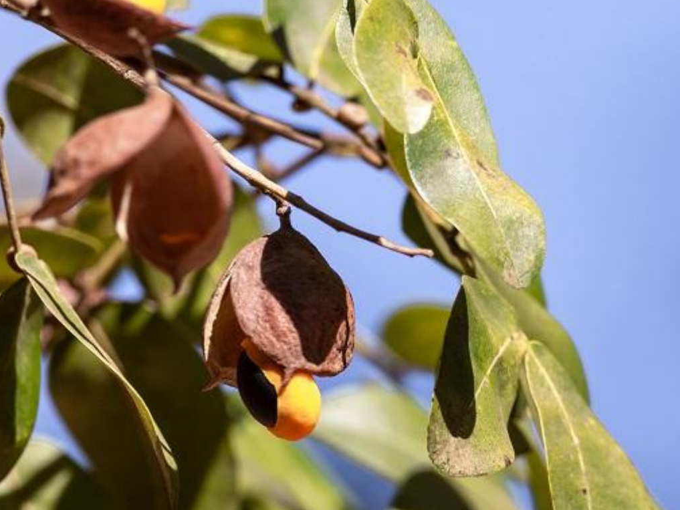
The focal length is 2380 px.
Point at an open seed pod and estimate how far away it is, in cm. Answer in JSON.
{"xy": [150, 182], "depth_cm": 31.9}
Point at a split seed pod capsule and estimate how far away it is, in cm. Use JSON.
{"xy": [280, 330], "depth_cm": 33.9}
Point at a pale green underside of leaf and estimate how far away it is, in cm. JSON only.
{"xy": [462, 149], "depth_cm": 34.6}
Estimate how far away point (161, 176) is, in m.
0.318
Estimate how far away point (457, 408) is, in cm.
36.2
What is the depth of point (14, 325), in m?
0.365
